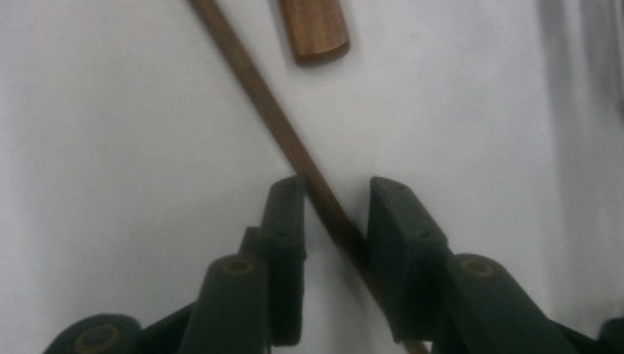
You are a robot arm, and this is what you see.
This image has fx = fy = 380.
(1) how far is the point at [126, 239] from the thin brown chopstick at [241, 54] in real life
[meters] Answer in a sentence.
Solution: The direct distance between the thin brown chopstick at [241, 54] and the point at [126, 239] works out to 0.064 meters.
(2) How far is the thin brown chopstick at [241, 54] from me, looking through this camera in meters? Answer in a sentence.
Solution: The z-distance from the camera to the thin brown chopstick at [241, 54] is 0.107 meters.
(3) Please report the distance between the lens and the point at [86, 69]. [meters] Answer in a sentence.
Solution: The distance between the camera and the point at [86, 69] comes out to 0.106 meters.
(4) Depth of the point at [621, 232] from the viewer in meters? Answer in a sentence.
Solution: The point at [621, 232] lies at roughly 0.115 meters from the camera.
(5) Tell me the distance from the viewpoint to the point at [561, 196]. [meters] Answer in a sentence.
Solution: The range from the camera to the point at [561, 196] is 0.114 meters.
